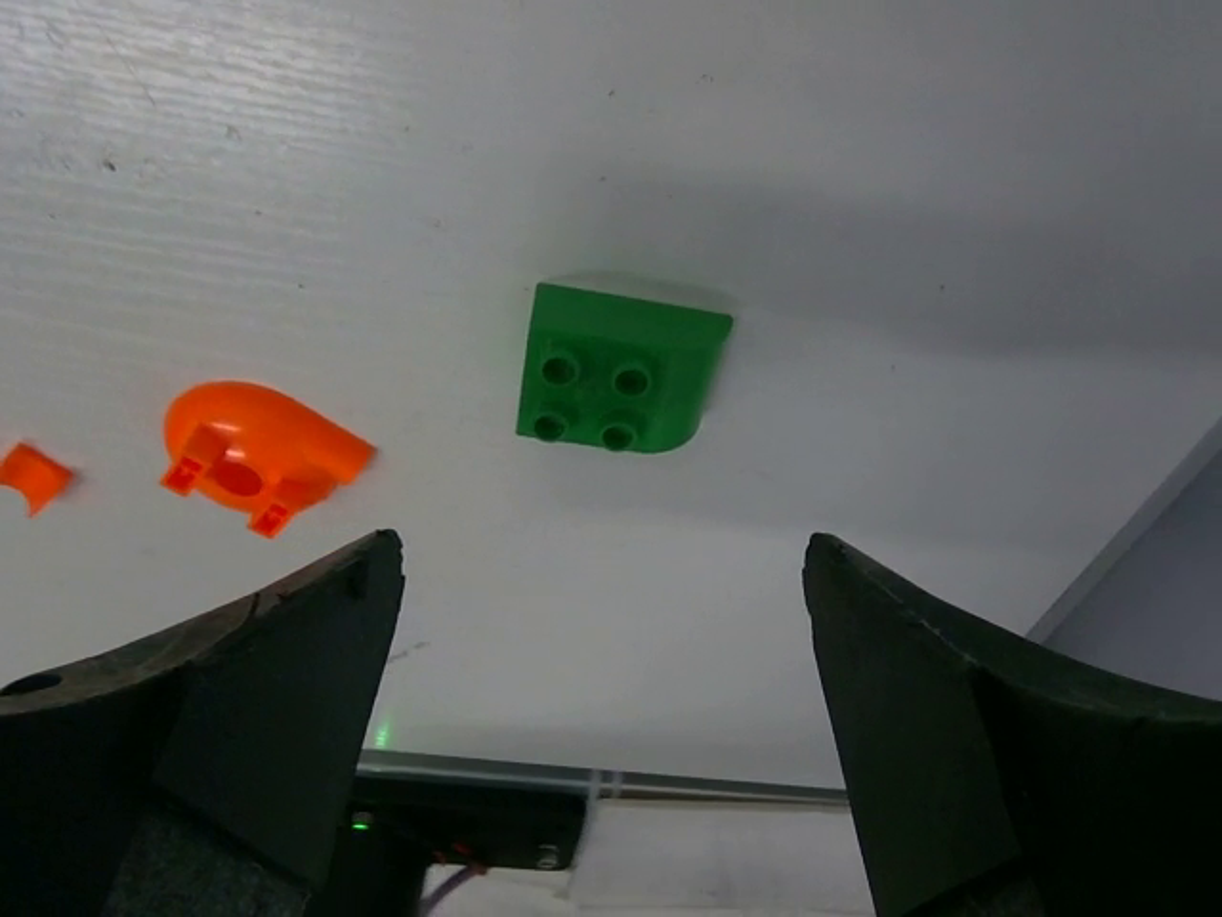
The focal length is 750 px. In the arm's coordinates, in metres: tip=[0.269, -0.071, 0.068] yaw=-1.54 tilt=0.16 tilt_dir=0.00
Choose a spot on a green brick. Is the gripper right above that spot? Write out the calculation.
Green brick: pixel (621, 363)
Going straight down, the gripper lands at: (603, 434)
Gap right in the image ≈ 0.005 m
Gap up in the image ≈ 0.020 m
Image right, in the arm's axes = (cos(yaw), sin(yaw)) = (cos(-1.54), sin(-1.54)) = (0.031, -1.000)
Image up, in the arm's axes = (-sin(yaw), cos(yaw)) = (1.000, 0.031)
Move = gap right × image right + gap up × image up = 0.005 × (0.031, -1.000) + 0.020 × (1.000, 0.031) = (0.020, -0.004) m
Goal = tip + move = (0.269, -0.071) + (0.020, -0.004) = (0.289, -0.075) m
Distance to move = √(0.020² + (-0.004)²) = 0.02040 m
Lined up (within 0.02 m)? 0.02040 ≥ 0.02, so no
